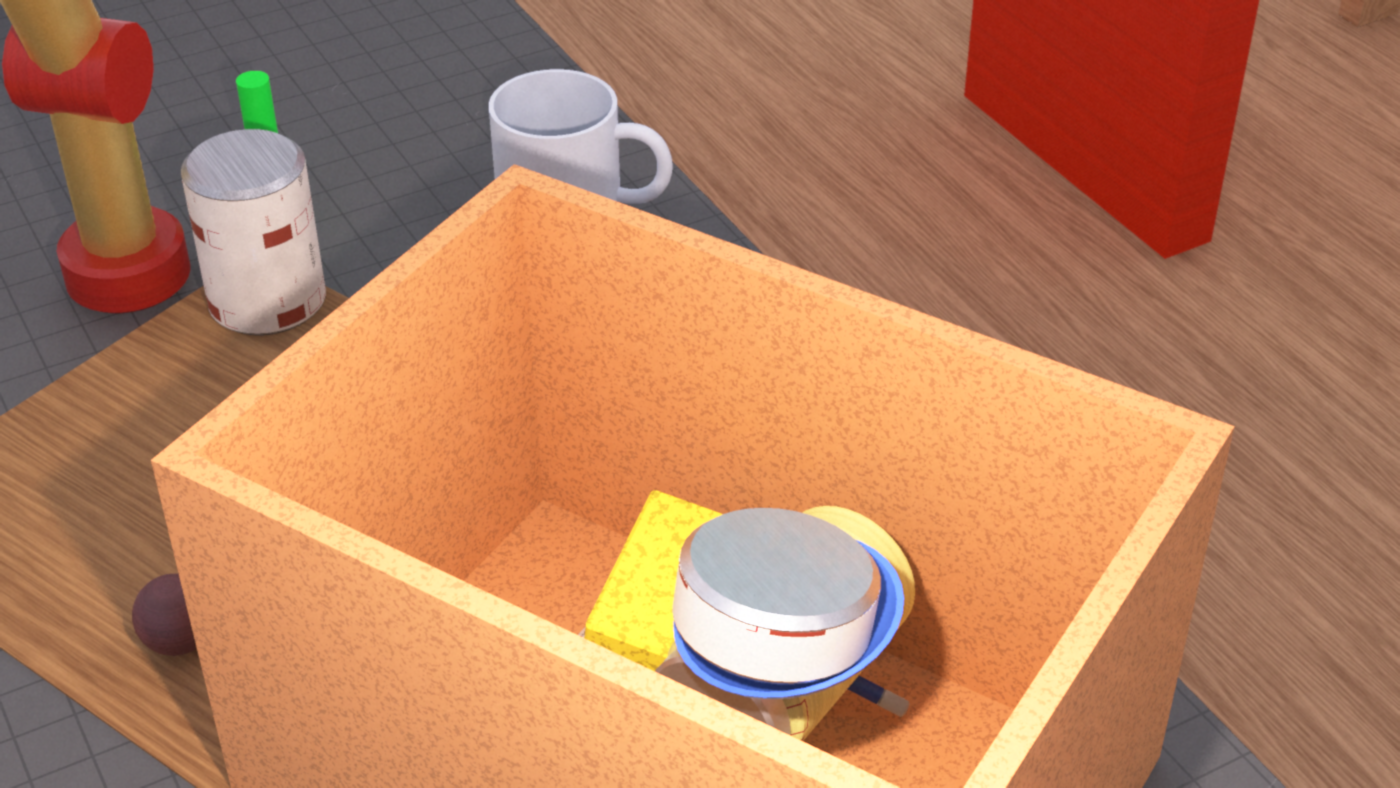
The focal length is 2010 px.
closer to viewer the mug near <565, 114> vs the surface at <187, 700>: surface at <187, 700>
closer to viewer the can near <775, 596> vs the surface at <884, 663>: can near <775, 596>
closer to viewer the surface at <127, 213> vs the ball near <163, 617>: ball near <163, 617>
estimated 3D distance, the can near <775, 596> to the ball near <163, 617> (centimeters): 37.3
the surface at <1068, 542> vs the surface at <543, 399> farther: surface at <543, 399>
est. distance the surface at <187, 700> to the mug near <565, 114> (centimeters): 50.3
depth at the surface at <635, 420> (centimeters): 105.8
